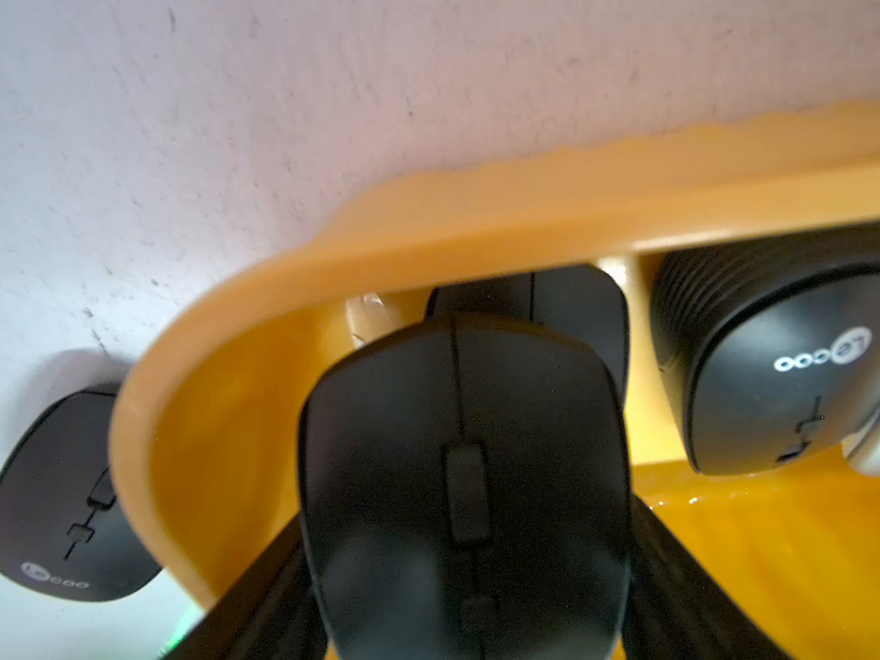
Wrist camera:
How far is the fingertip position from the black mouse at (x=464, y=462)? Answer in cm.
About 3.6 cm.
